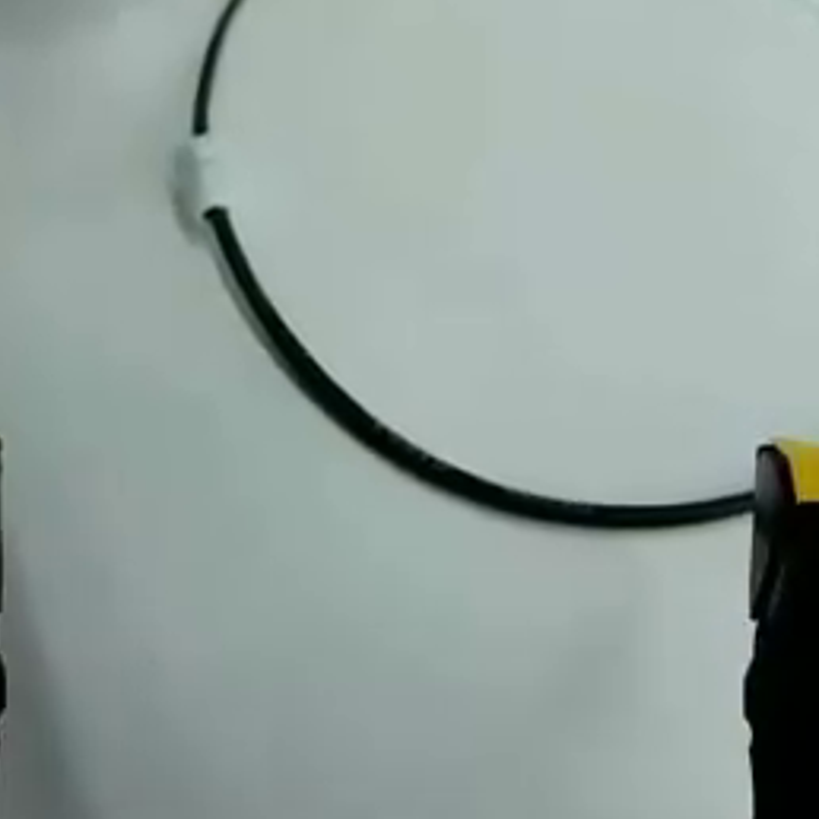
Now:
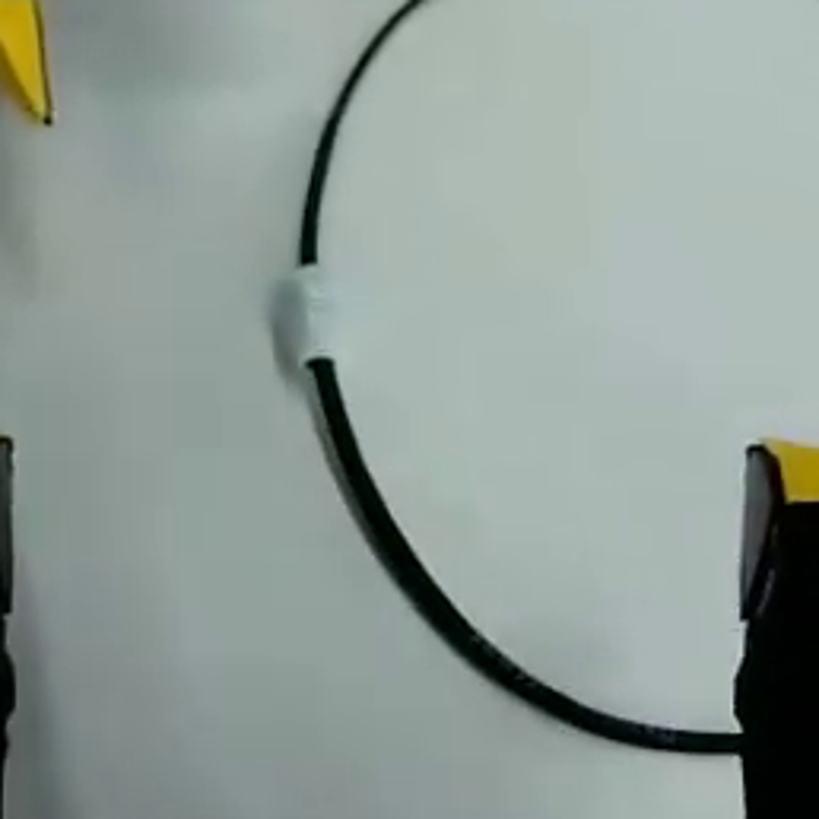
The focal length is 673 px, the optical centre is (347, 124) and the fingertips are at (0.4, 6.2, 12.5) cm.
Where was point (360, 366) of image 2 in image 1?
[253, 216]
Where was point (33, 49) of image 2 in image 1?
out of view
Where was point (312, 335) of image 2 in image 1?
[207, 190]
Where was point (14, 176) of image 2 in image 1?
out of view
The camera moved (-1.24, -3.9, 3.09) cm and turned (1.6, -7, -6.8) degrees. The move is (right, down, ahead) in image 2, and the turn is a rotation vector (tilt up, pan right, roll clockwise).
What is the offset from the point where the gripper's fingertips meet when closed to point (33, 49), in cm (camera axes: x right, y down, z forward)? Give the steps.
Same point in image 1: out of view, so can't triangulate
Estimated depth ≈ 22.1 cm
Right of the camera ≈ -11.2 cm
Down from the camera ≈ -2.7 cm
Offset = (right, down, depth) - fingertips = (-11.2, -2.7, 22.1) - (0.4, 6.2, 12.5) = (-11.6, -8.9, 9.6) cm
Between the fingers? no
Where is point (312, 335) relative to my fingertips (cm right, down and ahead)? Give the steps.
Same point in image 1: (207, 190)
Lens distortion: small
Without the rotation = (207, 190) rotated by (-1.6, 7, 6.8) degrees = (283, 196)
Shift in y = 196 - 335 = -139 px
Pixels from centre = 196 - 124 = 72 px
Depth = (focal length · move down - pixels from centre · move ahead) / shift = (673 · (-3.9) - 72 · 3.09) / (-139) = (-2624.7 - 222.48) / (-139) = -2847.18 / (-139) = 20.5 cm
Right of the camera ≈ -1.1 cm
Down from the camera ≈ 6.6 cm
Offset = (right, down, depth) - fingertips = (-1.1, 6.6, 20.5) - (0.4, 6.2, 12.5) = (-1.5, 0.4, 8.0) cm
Between the fingers? no
